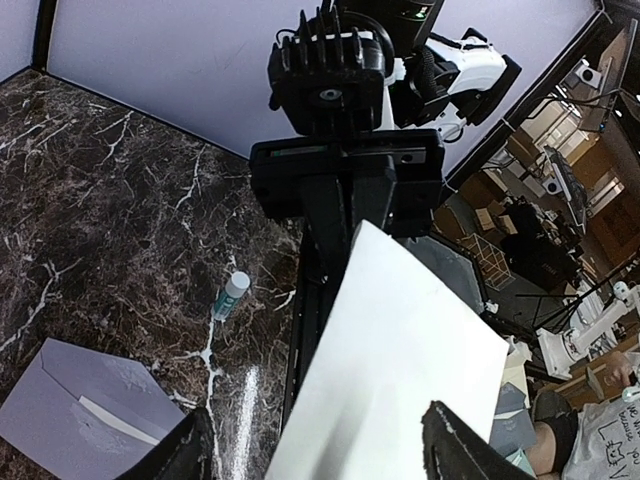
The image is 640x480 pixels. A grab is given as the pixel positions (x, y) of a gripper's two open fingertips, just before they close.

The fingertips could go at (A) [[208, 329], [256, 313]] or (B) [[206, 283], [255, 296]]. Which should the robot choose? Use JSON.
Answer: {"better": "B", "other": "misses"}

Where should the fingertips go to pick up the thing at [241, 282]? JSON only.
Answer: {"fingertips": [[216, 283], [246, 303]]}

